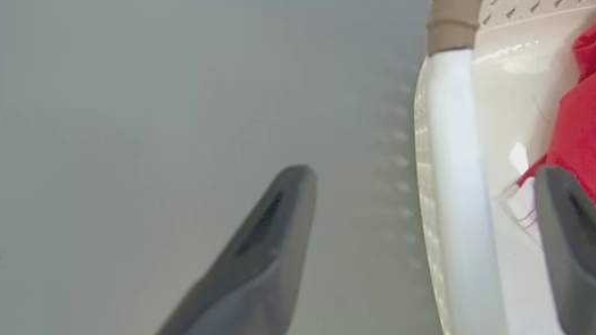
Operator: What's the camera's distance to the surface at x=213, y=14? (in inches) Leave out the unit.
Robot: 10.7
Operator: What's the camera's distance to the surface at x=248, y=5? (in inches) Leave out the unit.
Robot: 10.5
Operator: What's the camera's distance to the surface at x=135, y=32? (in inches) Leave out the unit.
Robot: 10.9
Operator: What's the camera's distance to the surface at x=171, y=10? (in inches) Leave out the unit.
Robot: 10.8
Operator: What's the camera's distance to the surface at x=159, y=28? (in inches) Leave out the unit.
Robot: 10.8
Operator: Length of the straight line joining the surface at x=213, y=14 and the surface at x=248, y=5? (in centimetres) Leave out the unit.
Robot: 1.7
